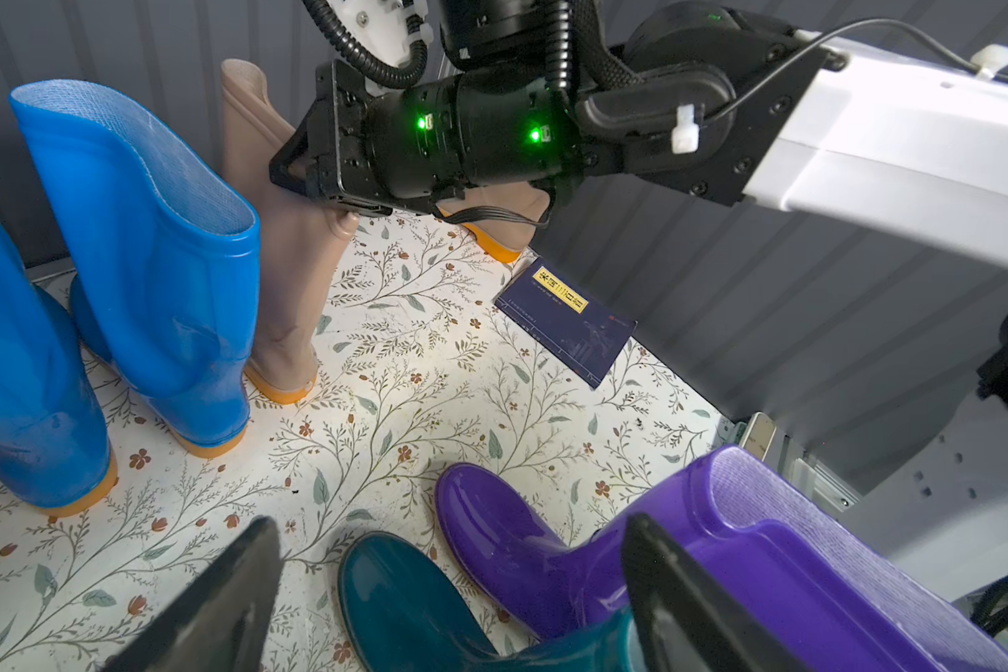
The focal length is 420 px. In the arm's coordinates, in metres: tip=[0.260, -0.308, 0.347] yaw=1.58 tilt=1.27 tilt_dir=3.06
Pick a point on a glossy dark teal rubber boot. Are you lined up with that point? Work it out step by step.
Glossy dark teal rubber boot: at (413, 627)
Spot straight below the gripper: below the image
Error right in the image ≈ 0.050 m
Error up in the image ≈ 0.025 m
Image right, in the arm's axes = (cos(yaw), sin(yaw)) = (cos(1.58), sin(1.58)) = (-0.009, 1.000)
Image up, in the arm's axes = (-sin(yaw), cos(yaw)) = (-1.000, -0.009)
Move = error right · image right + error up · image up = 0.050 · (-0.009, 1.000) + 0.025 · (-1.000, -0.009) = (-0.025, 0.050) m
New position = tip + move = (0.260, -0.308) + (-0.025, 0.050) = (0.235, -0.258) m
Distance to move = √((-0.025)² + 0.050²) = 0.056 m
Lined up (within 0.02 m)? 0.056 ≥ 0.02, so no
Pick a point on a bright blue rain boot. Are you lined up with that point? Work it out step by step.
Bright blue rain boot: at (159, 229)
Spot straight below the gripper: below the image
Error right in the image ≈ -0.141 m
Error up in the image ≈ 0.151 m
Image right, in the arm's axes = (cos(yaw), sin(yaw)) = (cos(1.58), sin(1.58)) = (-0.009, 1.000)
Image up, in the arm's axes = (-sin(yaw), cos(yaw)) = (-1.000, -0.009)
Move = error right · image right + error up · image up = -0.141 · (-0.009, 1.000) + 0.151 · (-1.000, -0.009) = (-0.150, -0.142) m
New position = tip + move = (0.260, -0.308) + (-0.150, -0.142) = (0.110, -0.450) m
Distance to move = √((-0.150)² + (-0.142)²) = 0.207 m
Lined up (within 0.02 m)? 0.207 ≥ 0.02, so no
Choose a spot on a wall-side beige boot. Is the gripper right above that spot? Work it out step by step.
Wall-side beige boot: at (309, 231)
Spot straight below the gripper: below the image
Error right in the image ≈ -0.073 m
Error up in the image ≈ 0.205 m
Image right, in the arm's axes = (cos(yaw), sin(yaw)) = (cos(1.58), sin(1.58)) = (-0.009, 1.000)
Image up, in the arm's axes = (-sin(yaw), cos(yaw)) = (-1.000, -0.009)
Move = error right · image right + error up · image up = -0.073 · (-0.009, 1.000) + 0.205 · (-1.000, -0.009) = (-0.204, -0.075) m
New position = tip + move = (0.260, -0.308) + (-0.204, -0.075) = (0.056, -0.383) m
Distance to move = √((-0.204)² + (-0.075)²) = 0.217 m
Lined up (within 0.02 m)? 0.217 ≥ 0.02, so no
